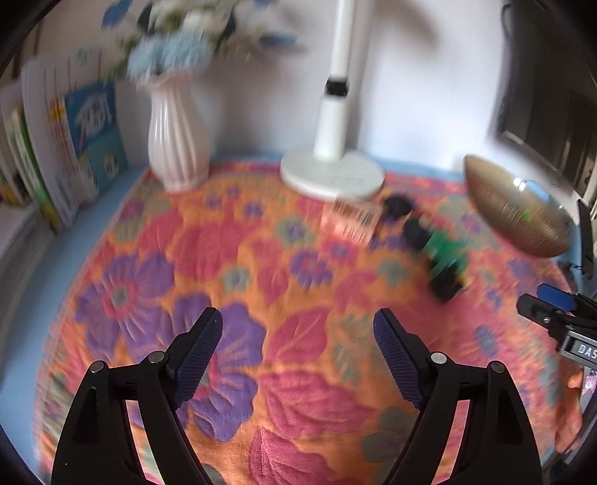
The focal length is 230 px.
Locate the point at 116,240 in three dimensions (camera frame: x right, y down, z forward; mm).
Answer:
(-203, -10, 202)

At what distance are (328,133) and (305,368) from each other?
1.002ft

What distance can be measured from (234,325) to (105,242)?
191 mm

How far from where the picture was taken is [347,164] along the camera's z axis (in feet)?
1.077

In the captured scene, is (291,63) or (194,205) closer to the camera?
(194,205)

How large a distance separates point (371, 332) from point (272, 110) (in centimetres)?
37.4

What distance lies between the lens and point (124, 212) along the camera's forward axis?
0.784 feet

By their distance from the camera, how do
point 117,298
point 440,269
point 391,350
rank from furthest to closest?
point 440,269 → point 117,298 → point 391,350

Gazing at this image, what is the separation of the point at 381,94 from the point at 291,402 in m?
0.466

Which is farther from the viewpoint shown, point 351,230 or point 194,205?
point 194,205

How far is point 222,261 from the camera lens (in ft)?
0.648

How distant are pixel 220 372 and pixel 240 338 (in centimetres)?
2.9

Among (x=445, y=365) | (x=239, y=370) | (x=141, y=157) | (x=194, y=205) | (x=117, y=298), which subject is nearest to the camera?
(x=445, y=365)

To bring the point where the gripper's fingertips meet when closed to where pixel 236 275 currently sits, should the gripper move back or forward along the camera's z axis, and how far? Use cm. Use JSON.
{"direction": "forward", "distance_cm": 5.8}

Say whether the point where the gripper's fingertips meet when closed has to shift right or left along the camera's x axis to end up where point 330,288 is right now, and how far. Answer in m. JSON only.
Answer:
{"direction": "right", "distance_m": 0.029}

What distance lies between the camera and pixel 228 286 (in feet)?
0.589

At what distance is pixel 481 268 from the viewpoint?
209 mm

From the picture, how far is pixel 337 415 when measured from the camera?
0.114 m

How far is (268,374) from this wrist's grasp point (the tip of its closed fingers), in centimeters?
5.0

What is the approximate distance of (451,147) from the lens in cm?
40.2

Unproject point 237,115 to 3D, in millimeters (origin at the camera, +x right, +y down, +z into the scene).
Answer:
(-103, -238, 351)

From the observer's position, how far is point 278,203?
266 mm

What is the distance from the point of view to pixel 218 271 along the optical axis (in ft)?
0.620

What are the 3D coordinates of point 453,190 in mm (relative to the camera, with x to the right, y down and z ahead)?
(292, -108, 341)

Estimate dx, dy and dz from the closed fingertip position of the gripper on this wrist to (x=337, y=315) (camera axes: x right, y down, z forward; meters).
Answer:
(0.032, 0.016, 0.038)

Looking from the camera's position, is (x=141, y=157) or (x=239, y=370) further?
(x=141, y=157)

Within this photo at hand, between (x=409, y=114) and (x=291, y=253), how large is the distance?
38.5cm
